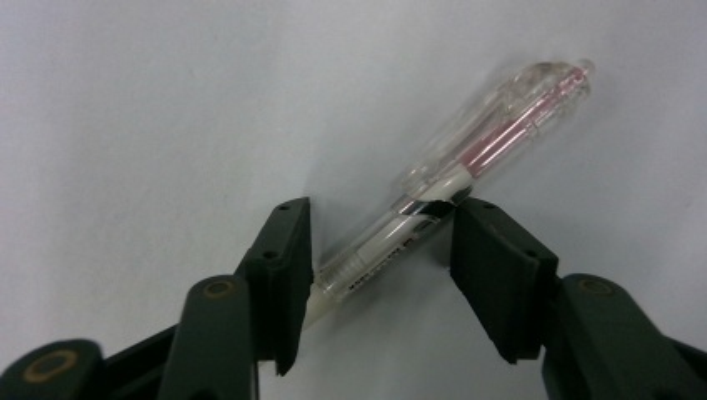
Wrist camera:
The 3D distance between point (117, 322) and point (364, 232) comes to 90 millimetres.
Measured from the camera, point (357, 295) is 112 millimetres away.
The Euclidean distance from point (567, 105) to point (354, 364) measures 99 millimetres.
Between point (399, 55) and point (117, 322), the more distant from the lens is point (117, 322).
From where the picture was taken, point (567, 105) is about 95 millimetres away.
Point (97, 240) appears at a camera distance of 114 millimetres.
